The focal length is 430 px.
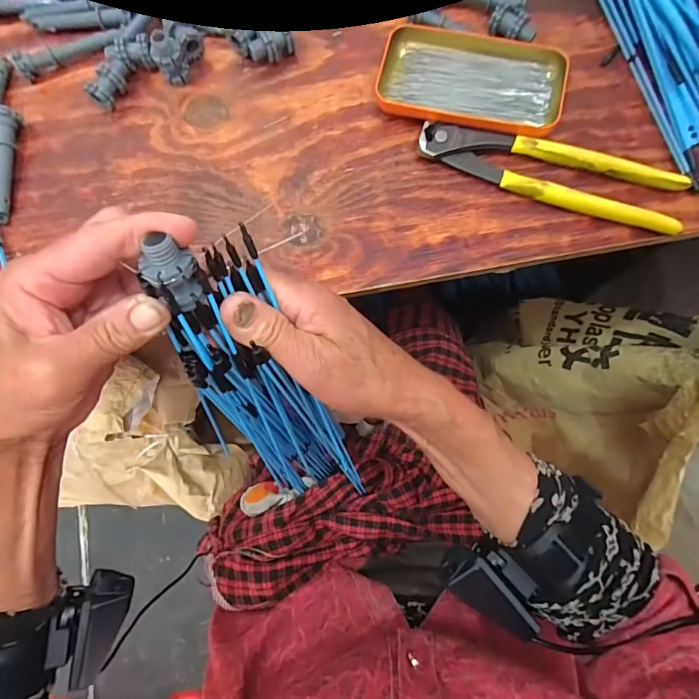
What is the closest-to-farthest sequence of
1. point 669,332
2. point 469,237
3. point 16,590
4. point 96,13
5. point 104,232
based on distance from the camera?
point 104,232 → point 16,590 → point 469,237 → point 96,13 → point 669,332

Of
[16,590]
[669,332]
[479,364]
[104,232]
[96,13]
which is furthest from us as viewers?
[479,364]

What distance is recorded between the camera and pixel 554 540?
0.26 m

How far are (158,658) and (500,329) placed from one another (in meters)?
1.10

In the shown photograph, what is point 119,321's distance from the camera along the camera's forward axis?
20.6 cm

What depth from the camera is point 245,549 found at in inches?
16.34

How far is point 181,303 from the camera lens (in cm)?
20.5

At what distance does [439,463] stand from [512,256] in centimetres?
16.9

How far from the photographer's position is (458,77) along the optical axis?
357 millimetres

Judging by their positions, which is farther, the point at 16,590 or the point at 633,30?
the point at 633,30

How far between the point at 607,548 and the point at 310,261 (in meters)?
0.28

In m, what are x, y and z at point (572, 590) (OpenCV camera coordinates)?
(0.134, 0.145, 0.256)

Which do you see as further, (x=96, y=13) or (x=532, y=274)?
(x=532, y=274)

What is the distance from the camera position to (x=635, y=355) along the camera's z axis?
53.4 cm

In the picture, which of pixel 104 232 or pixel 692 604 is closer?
pixel 104 232

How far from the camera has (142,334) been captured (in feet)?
0.69

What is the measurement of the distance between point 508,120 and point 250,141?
21.1cm

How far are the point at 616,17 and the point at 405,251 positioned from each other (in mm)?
277

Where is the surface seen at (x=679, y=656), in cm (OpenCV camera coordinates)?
(17.4, 16.2, 22.5)

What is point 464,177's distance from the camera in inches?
13.55

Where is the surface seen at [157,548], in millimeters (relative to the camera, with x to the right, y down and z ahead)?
(-457, 475, 1019)

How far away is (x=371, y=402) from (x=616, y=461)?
2.050 feet

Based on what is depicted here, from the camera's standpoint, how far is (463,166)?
1.119 ft
